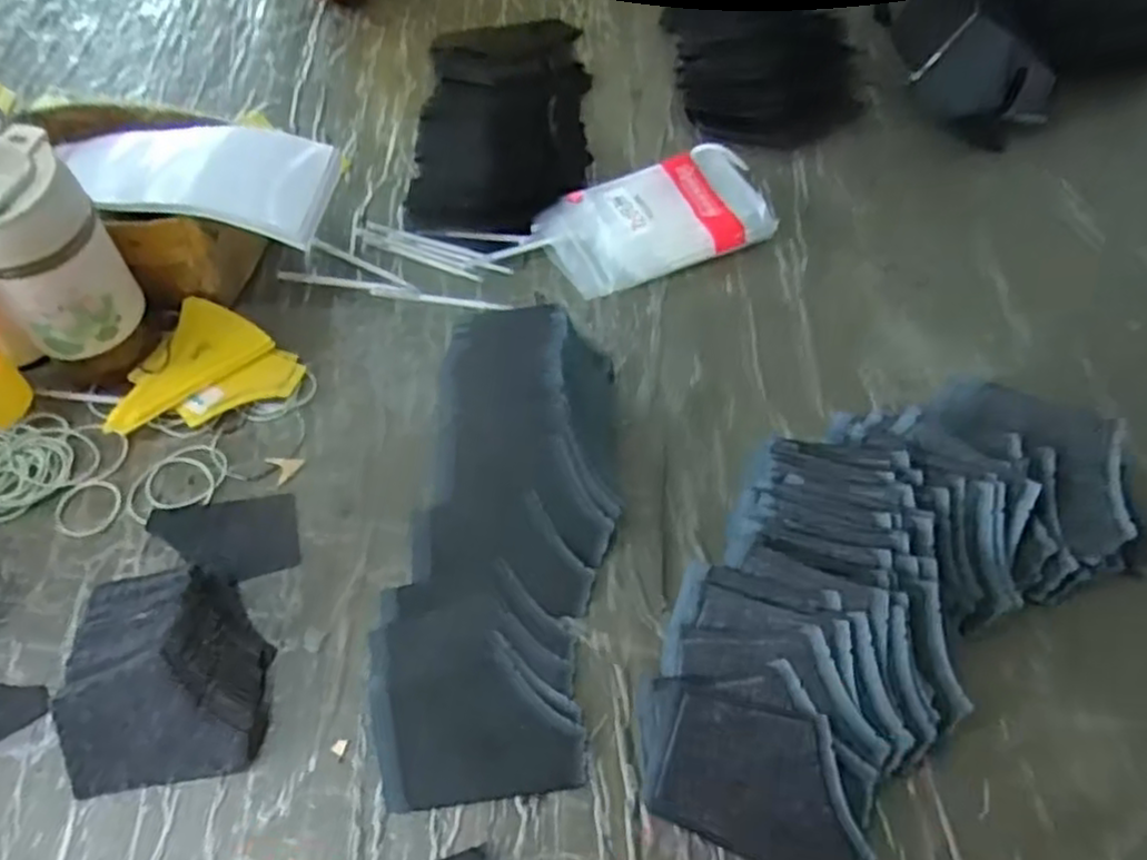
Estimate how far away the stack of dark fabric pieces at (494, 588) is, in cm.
45.5
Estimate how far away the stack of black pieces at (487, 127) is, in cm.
72.0
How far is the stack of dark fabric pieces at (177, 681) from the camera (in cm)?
42.9
